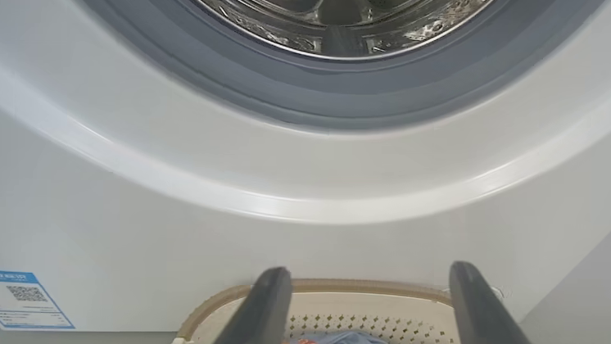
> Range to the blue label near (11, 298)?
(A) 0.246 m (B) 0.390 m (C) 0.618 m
(B) 0.390 m
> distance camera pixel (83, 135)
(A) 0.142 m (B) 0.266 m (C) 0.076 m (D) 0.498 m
(B) 0.266 m
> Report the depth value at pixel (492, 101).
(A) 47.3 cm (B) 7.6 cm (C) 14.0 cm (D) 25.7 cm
(D) 25.7 cm
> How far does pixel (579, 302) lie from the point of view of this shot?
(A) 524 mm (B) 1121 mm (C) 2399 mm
(A) 524 mm
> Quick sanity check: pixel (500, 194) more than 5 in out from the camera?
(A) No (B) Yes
(B) Yes
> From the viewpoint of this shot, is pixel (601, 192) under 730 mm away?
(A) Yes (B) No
(A) Yes
